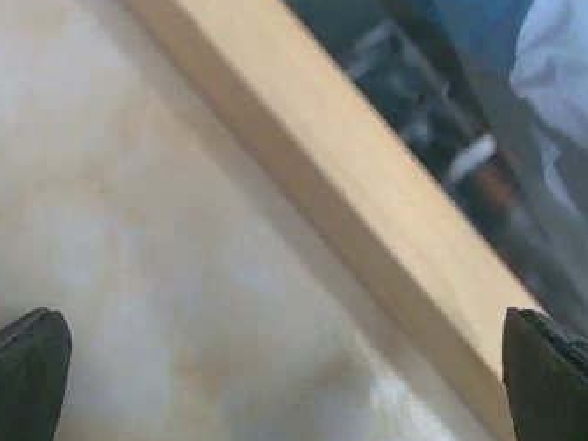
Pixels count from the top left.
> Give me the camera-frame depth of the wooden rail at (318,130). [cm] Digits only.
16.6
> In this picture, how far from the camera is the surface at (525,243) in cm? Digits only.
19.8
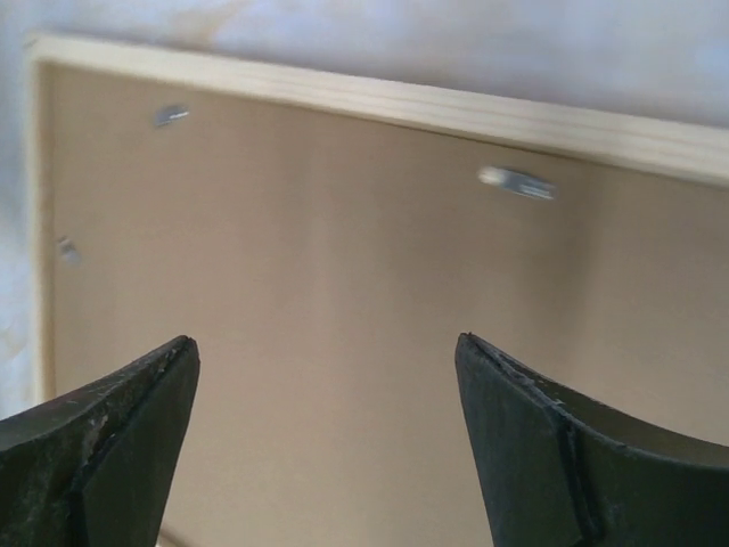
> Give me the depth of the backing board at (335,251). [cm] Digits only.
24.9
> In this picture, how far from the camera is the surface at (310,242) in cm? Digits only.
25.5
